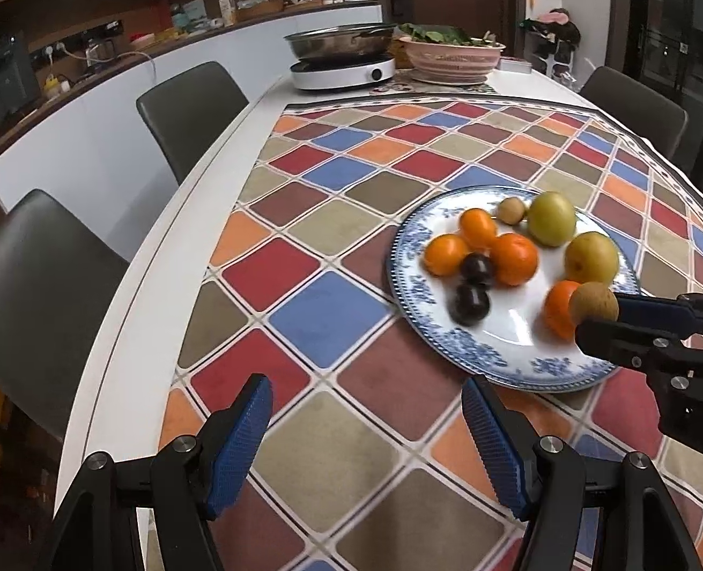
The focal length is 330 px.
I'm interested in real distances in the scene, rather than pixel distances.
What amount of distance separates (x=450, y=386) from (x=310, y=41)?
0.721 m

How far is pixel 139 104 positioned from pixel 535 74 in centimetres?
111.1

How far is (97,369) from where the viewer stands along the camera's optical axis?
0.229 metres

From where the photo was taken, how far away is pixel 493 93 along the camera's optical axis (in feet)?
1.937

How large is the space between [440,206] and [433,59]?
1.629 feet

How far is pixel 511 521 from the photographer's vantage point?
12.9 cm

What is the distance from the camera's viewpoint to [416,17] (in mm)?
1620

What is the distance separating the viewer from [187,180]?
438mm

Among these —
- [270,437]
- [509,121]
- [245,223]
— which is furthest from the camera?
[509,121]

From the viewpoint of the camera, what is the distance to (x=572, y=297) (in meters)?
0.139

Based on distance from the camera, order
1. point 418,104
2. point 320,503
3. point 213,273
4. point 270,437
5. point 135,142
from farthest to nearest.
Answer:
point 135,142 > point 418,104 > point 213,273 > point 270,437 > point 320,503

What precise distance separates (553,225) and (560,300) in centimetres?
8.4

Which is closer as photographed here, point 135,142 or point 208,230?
point 208,230

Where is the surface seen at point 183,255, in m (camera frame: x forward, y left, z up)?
(0.314, 0.177, 0.032)

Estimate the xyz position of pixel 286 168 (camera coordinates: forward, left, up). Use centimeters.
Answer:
(40.6, 8.5, 15.3)

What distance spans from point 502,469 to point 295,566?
0.446 ft

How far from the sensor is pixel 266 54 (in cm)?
145.8

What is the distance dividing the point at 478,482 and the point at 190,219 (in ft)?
1.268

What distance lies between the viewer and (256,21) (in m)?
1.330

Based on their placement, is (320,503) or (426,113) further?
(426,113)

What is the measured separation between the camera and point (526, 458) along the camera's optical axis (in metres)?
0.068

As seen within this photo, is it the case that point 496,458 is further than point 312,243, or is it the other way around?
point 312,243

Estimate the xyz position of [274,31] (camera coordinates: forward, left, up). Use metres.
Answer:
(1.365, 0.437, 1.379)
